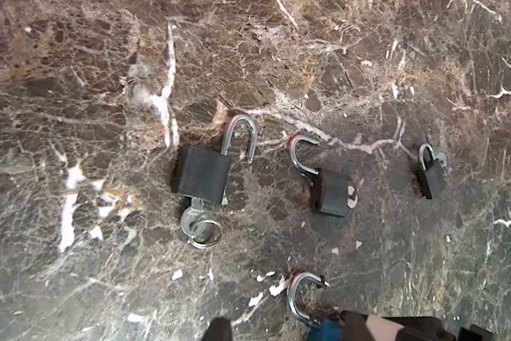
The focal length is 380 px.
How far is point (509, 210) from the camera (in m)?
0.518
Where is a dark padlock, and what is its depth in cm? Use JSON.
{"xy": [432, 169], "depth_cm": 38.6}
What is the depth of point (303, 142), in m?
0.291
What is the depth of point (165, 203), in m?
0.219
